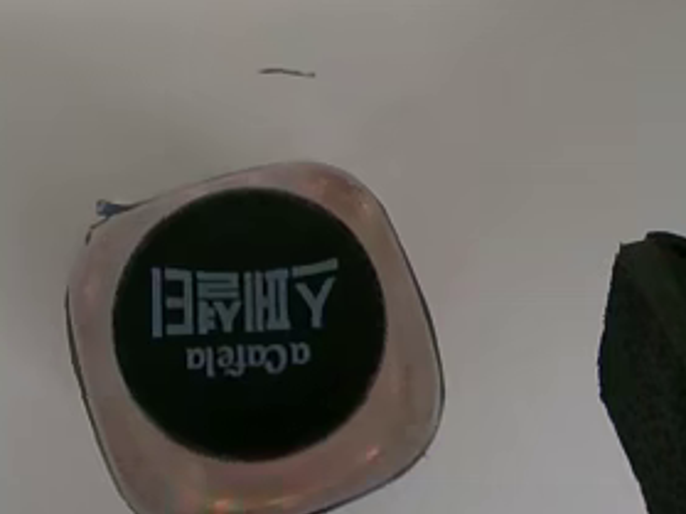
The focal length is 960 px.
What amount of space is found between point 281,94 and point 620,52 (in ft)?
0.380

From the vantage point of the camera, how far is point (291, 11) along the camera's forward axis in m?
0.315

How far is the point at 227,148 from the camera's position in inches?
12.06

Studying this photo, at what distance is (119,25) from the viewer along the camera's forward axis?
0.309 m

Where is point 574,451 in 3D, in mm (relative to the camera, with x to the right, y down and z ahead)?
(71, 59, 302)

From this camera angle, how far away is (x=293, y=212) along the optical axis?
0.138m

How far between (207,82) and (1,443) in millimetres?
128

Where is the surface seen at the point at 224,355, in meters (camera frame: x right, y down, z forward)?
(-0.016, 0.013, 0.135)

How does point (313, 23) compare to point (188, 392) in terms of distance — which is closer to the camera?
point (188, 392)

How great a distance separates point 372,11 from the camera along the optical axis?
1.040ft

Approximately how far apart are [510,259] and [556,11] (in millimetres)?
88

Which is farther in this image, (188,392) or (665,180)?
(665,180)

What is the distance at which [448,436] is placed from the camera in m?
0.299

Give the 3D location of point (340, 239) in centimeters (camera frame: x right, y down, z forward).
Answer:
(0.0, -0.3, 13.8)

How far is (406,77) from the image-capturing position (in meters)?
0.315

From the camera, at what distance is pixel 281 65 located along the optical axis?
0.312 m

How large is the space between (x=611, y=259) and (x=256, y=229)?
0.200 meters

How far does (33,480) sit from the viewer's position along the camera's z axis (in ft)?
0.944

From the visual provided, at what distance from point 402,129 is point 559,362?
89mm

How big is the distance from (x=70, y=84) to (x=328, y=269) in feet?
0.649

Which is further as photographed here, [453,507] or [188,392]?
[453,507]
